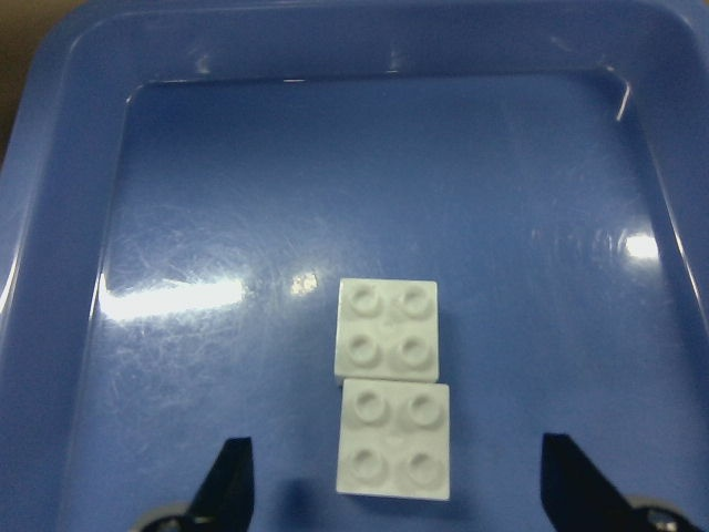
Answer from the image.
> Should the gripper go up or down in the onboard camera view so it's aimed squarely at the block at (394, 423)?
up
